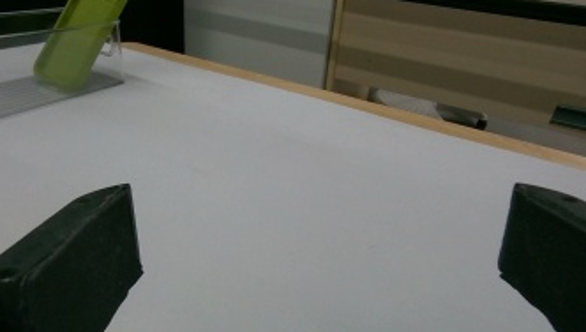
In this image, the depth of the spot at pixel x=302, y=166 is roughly 32.8 cm.
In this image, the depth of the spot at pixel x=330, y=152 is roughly 35.5 cm.
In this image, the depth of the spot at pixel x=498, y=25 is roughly 124.4 cm.
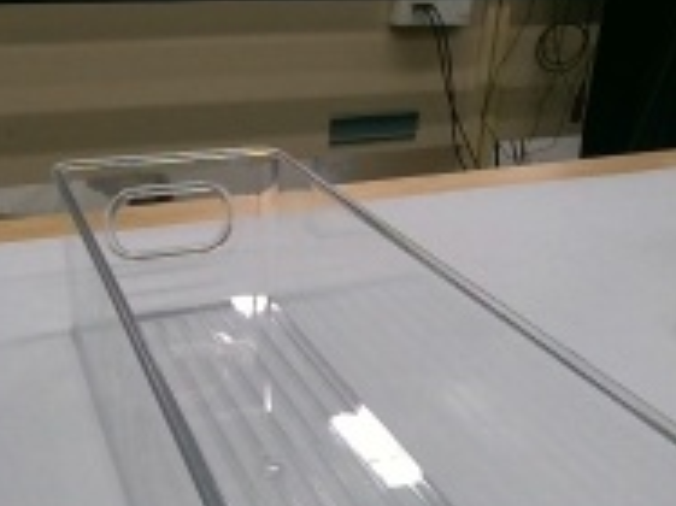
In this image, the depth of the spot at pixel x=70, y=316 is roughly 34.7 cm.
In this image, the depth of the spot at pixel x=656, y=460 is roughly 17.1 cm.
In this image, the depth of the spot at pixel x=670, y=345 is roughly 36.1 cm.
